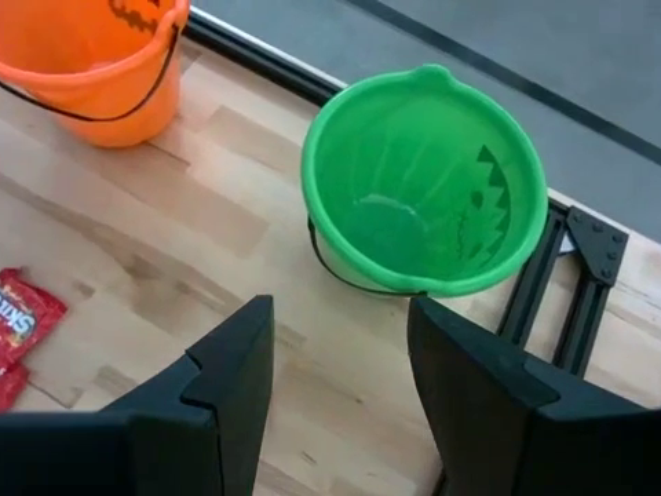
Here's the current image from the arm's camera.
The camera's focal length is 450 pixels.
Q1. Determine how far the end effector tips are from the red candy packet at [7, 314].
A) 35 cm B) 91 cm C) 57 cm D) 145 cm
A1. A)

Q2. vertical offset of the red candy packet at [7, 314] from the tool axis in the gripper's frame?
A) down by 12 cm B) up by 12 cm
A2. A)

